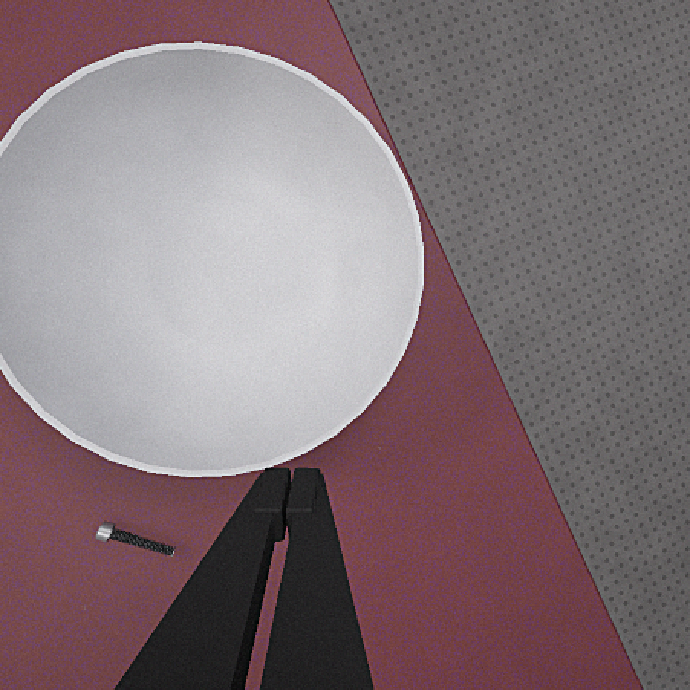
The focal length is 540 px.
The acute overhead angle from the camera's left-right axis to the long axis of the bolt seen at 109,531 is 22°.
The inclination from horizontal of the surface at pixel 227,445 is 63°.
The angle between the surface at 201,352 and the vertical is 78°.
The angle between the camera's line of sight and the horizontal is 83°.
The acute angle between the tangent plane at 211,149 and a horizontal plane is 41°.
